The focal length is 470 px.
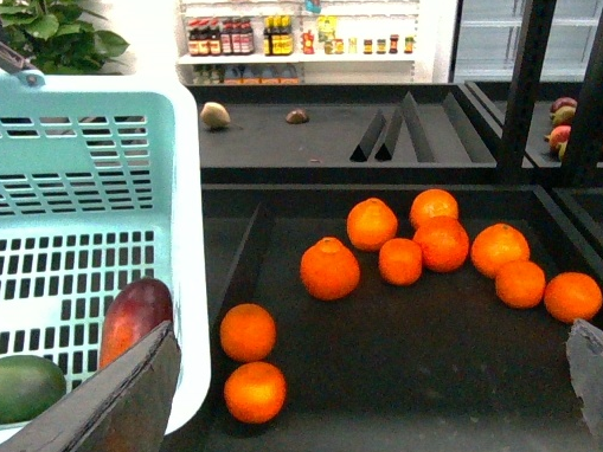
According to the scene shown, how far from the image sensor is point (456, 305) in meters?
0.76

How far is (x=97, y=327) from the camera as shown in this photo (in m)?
0.46

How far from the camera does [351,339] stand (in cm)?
71.0

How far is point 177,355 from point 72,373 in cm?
39.4

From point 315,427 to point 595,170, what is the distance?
0.73m

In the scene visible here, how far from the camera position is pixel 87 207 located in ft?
1.59

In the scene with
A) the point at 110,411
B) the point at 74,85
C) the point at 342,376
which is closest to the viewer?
the point at 110,411

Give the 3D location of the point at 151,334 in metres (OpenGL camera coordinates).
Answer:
(-0.029, -0.021, -0.094)

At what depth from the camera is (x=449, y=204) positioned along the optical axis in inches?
34.29

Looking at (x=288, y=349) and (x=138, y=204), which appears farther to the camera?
(x=288, y=349)

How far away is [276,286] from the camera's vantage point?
755mm

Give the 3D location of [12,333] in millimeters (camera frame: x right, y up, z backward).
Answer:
(-268, -100, -448)

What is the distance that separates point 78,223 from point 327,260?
1.204 ft

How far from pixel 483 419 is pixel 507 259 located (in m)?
0.29

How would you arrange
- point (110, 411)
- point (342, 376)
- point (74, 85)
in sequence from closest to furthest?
point (110, 411) → point (74, 85) → point (342, 376)

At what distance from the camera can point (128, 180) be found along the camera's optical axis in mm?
464

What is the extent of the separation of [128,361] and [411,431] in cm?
56.2

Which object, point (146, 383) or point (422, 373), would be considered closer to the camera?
point (146, 383)

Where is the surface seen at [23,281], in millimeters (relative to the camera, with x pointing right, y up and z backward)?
(-278, -55, -482)

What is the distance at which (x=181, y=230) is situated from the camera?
34.7cm

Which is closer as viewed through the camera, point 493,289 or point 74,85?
point 74,85

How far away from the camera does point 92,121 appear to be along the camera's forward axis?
1.429 ft

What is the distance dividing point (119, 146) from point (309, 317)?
41.5 cm
